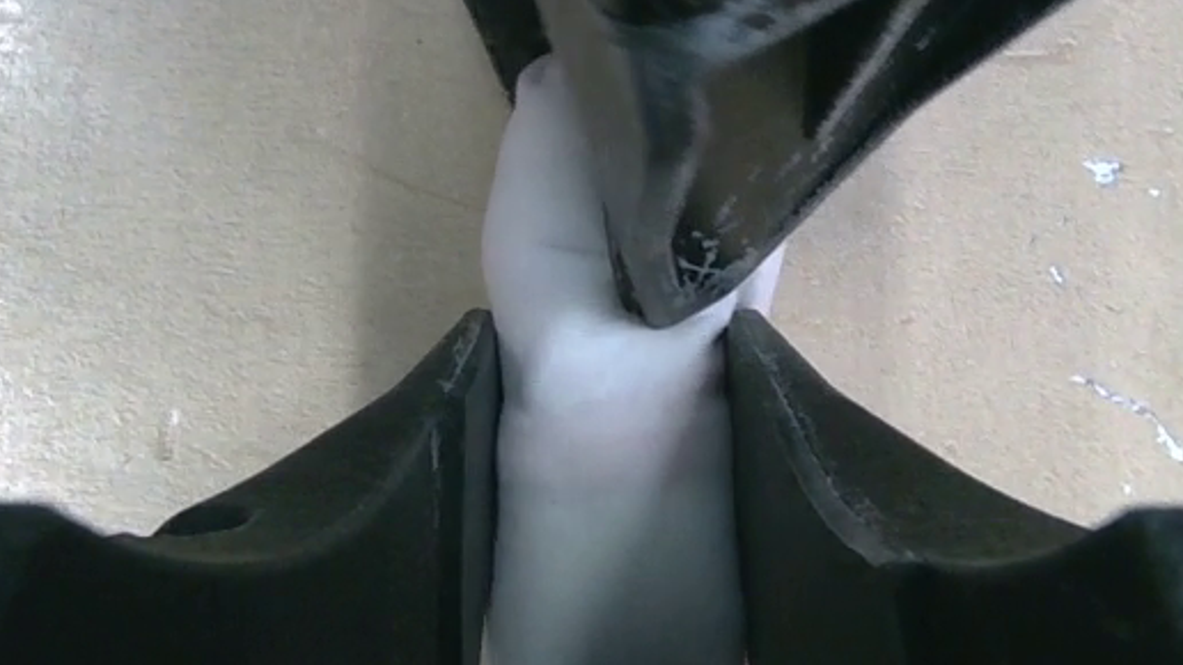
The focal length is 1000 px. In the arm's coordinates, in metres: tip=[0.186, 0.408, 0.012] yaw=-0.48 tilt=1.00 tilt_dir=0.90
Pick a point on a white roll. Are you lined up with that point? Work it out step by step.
White roll: at (615, 464)
Going straight down, the gripper lands at: (613, 329)
Error right in the image: about -0.006 m
Error up in the image: about -0.017 m
Image right, in the arm's axes = (cos(yaw), sin(yaw)) = (cos(-0.48), sin(-0.48)) = (0.887, -0.462)
Image up, in the arm's axes = (-sin(yaw), cos(yaw)) = (0.462, 0.887)
Move = error right * image right + error up * image up = -0.006 * (0.887, -0.462) + (-0.017) * (0.462, 0.887) = (-0.013, -0.012) m
Target = tip + move = (0.186, 0.408) + (-0.013, -0.012) = (0.173, 0.396) m
Distance to move = sqrt((-0.013)^2 + (-0.012)^2) = 0.018 m
Lined up (within 0.02 m)? 0.018 < 0.02, so yes
